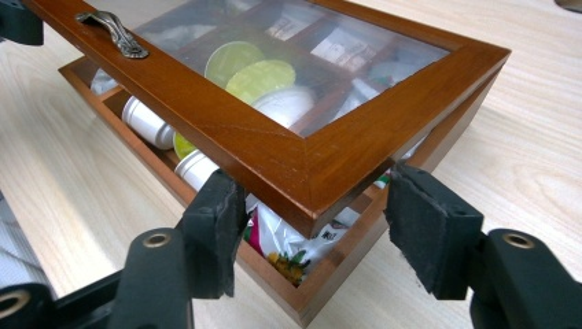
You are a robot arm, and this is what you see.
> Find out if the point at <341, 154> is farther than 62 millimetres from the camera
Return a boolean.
true
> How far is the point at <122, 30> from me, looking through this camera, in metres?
0.132 metres
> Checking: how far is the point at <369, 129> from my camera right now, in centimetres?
9.7 centimetres
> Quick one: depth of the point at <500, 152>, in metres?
0.211 metres
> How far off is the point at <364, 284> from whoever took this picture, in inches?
6.5 inches
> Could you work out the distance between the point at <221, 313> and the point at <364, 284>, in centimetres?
8.0 centimetres
